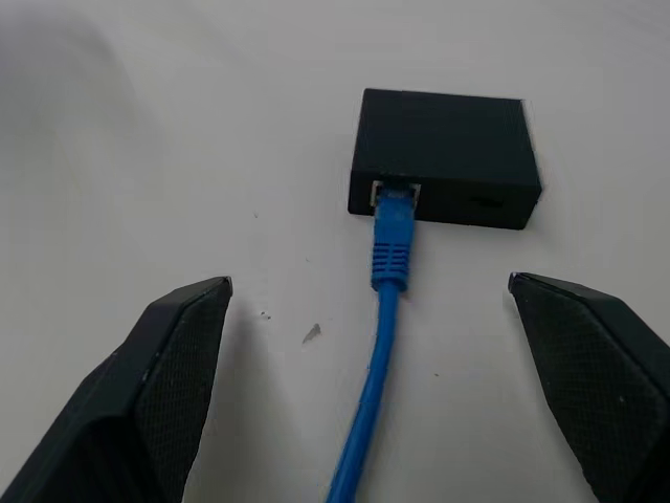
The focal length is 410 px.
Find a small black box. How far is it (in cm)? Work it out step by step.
Position in the image: (473, 180)
Edge pixels: (355, 149), (536, 166)
Size in the image = sqrt((536 - 355)^2 + (166 - 149)^2) = 182 px
Physical size: about 5.5 cm
Distance from the camera = focal length * physical size / size in the image = 410 * 5.5 / 182 = 12.4 cm
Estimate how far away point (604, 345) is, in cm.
6.7
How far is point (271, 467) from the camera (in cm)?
9.1
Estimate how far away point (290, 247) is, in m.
0.130
